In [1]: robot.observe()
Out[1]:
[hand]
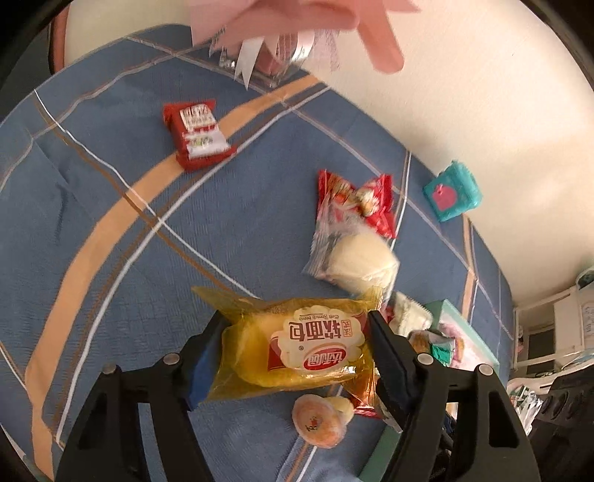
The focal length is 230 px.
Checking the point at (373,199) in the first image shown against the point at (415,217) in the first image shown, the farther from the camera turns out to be the point at (415,217) in the first image shown.
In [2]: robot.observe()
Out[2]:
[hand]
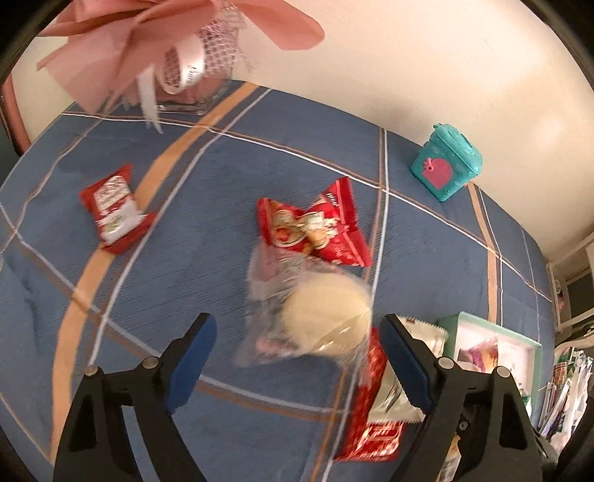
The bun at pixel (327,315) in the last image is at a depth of 4.9 inches.
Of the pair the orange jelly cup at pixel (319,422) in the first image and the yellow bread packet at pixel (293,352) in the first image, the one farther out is the orange jelly cup.
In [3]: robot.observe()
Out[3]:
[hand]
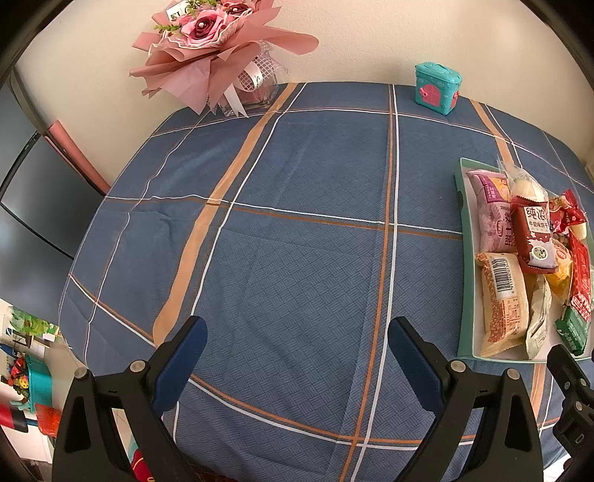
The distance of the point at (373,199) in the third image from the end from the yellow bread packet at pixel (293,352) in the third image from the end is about 6.5 inches.
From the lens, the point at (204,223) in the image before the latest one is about 7.0 inches away.
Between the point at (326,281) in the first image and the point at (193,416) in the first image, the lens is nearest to the point at (193,416) in the first image.
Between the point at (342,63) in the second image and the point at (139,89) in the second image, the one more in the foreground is the point at (139,89) in the second image.
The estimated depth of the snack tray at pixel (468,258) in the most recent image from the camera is 6.8 inches.
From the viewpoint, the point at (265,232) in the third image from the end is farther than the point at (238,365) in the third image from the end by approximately 4.1 inches.
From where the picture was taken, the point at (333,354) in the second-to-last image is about 5.0 inches away.
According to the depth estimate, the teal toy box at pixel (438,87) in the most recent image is 10.0 inches from the camera.
